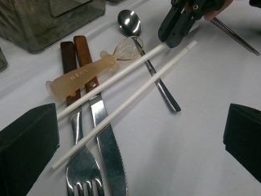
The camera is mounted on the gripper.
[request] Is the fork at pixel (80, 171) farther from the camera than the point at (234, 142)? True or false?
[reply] True.
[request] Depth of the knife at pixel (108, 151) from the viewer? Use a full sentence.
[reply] The camera's distance to the knife at pixel (108, 151) comes out to 5.5 inches.
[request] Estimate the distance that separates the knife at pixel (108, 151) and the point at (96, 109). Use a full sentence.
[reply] From the knife at pixel (108, 151) to the point at (96, 109) it is 1.6 inches.
